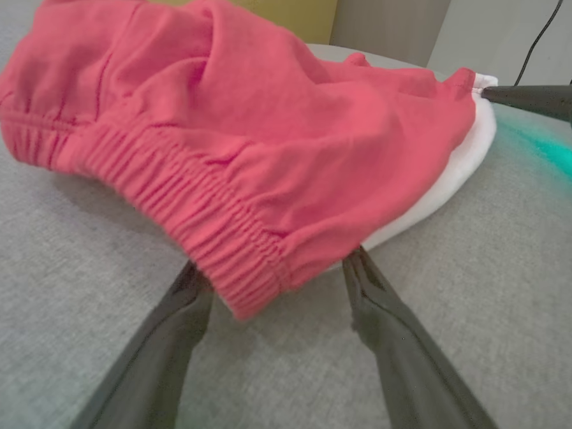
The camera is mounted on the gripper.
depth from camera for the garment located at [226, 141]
approximately 3.7 inches
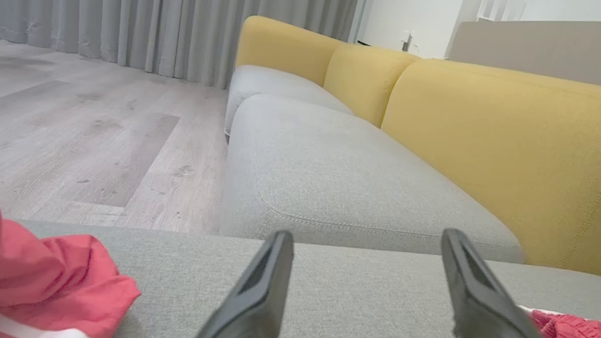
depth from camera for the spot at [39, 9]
approximately 125.5 inches
